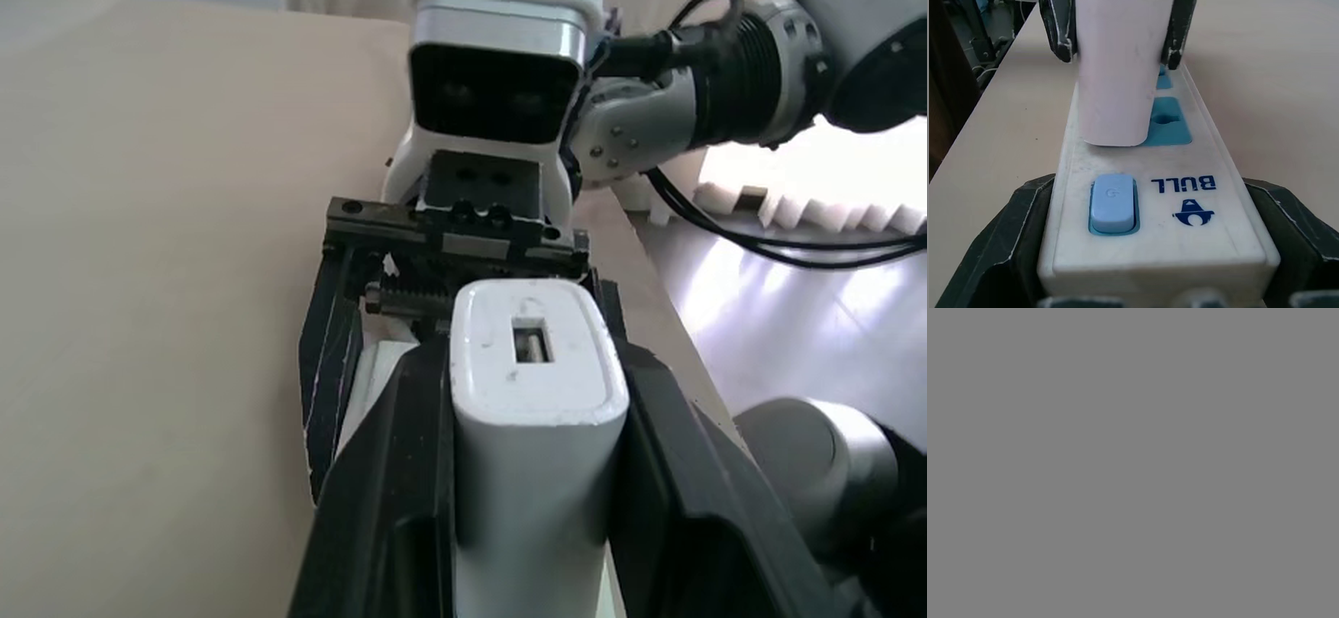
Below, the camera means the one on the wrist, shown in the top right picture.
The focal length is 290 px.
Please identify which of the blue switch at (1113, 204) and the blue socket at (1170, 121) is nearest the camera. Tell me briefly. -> The blue switch, it seems.
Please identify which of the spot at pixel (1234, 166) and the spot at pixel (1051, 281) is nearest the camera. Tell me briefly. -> The spot at pixel (1051, 281), it seems.
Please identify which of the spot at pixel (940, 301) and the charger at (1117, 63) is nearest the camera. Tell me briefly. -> The spot at pixel (940, 301), it seems.
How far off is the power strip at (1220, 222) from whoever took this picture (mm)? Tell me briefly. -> Maybe 72 millimeters.
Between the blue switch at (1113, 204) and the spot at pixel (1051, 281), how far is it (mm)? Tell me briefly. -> Straight line: 23 millimeters.
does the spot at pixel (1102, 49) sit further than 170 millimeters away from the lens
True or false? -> False.
